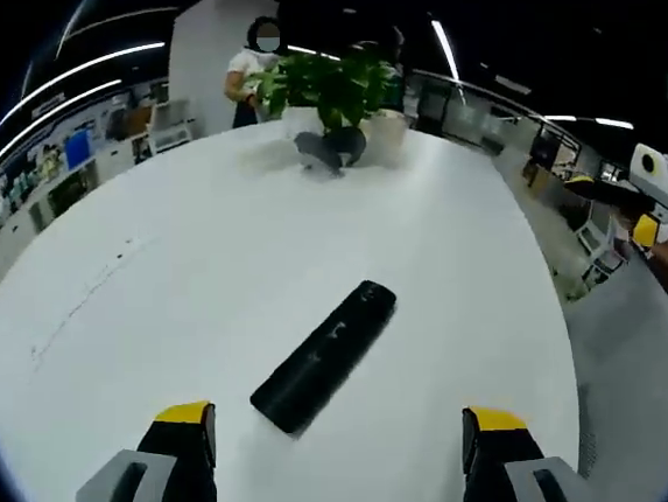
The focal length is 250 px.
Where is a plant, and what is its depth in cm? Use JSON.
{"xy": [346, 89], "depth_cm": 39.9}
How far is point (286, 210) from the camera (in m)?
0.337
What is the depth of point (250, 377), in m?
0.167
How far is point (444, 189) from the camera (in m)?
0.484
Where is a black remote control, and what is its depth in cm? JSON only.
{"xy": [302, 384], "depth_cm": 15.5}
